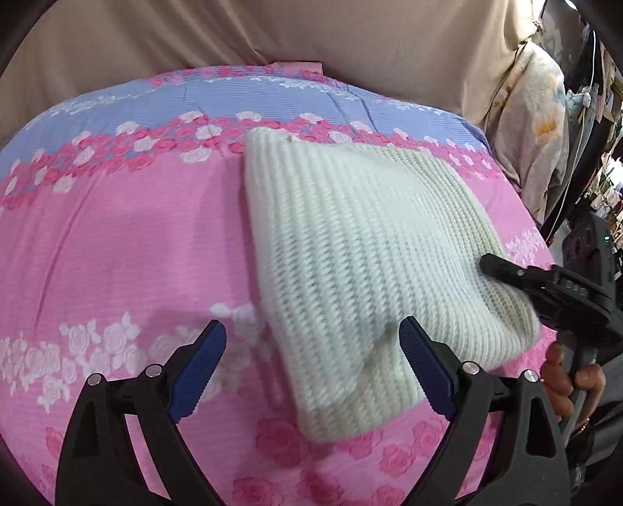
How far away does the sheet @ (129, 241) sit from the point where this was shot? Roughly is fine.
Roughly 150 mm

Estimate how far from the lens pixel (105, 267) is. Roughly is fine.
Roughly 134 mm

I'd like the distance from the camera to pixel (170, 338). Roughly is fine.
Roughly 128 mm

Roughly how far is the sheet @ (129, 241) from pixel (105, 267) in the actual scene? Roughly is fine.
Roughly 30 mm

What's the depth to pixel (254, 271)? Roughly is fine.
Roughly 170 mm

